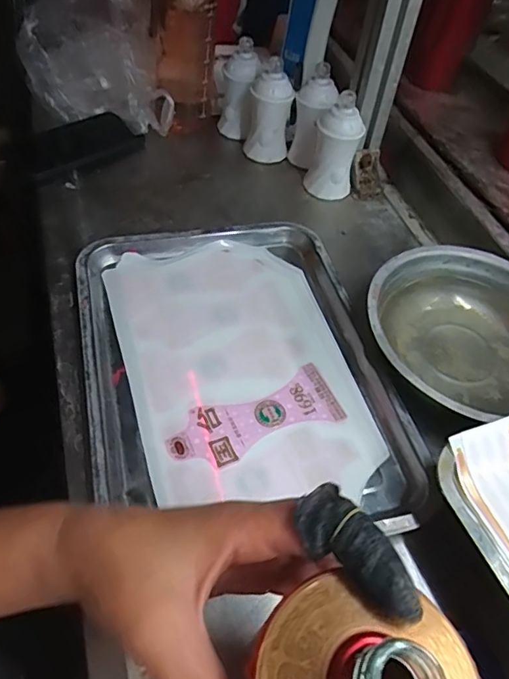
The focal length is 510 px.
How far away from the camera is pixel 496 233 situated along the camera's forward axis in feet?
1.866

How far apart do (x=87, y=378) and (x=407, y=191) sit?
1.680 ft

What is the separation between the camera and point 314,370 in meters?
0.468

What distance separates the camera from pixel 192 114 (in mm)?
709

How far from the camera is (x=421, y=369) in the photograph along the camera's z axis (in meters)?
0.480

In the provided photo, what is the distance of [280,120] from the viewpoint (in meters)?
0.648

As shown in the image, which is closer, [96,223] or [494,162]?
[96,223]

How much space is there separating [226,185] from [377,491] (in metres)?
0.413

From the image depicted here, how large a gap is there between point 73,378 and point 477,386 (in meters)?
0.365

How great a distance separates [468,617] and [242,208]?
47.1cm

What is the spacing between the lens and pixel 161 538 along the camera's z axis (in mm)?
216

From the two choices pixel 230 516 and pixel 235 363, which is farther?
pixel 235 363

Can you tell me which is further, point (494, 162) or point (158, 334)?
point (494, 162)

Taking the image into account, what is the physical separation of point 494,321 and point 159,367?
338mm

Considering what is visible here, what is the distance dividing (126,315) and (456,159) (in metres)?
0.490

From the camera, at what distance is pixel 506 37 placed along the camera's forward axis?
952mm

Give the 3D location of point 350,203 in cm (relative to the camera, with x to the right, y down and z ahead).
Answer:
(12.1, -17.2, 64.3)

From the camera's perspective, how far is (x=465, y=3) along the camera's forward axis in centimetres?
71.3

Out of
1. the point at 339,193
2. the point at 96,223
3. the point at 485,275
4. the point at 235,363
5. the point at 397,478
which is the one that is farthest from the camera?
the point at 339,193

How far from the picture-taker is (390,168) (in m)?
0.727

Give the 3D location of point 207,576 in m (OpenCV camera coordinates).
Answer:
(-0.019, 0.096, 0.206)

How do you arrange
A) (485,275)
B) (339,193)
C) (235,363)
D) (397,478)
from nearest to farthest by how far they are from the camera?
(397,478) → (235,363) → (485,275) → (339,193)

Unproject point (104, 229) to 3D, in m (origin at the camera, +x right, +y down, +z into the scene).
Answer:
(-0.169, -0.124, 0.569)
